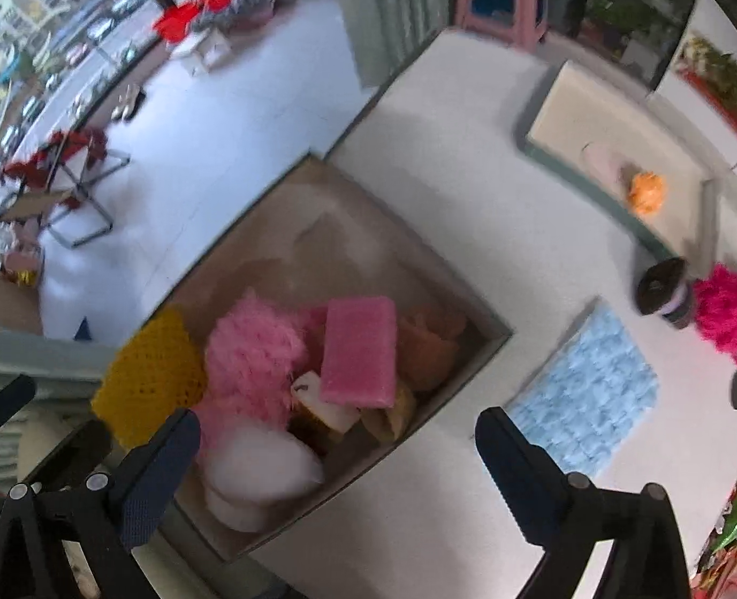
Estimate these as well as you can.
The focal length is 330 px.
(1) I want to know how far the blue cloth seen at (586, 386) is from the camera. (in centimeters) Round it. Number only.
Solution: 26
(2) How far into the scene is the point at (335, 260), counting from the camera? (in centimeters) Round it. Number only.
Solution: 32
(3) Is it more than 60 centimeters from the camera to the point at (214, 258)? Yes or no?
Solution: no
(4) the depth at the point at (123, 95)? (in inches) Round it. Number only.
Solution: 50
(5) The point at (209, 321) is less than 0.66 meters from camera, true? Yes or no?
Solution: yes
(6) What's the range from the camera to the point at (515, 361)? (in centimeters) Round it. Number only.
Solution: 28
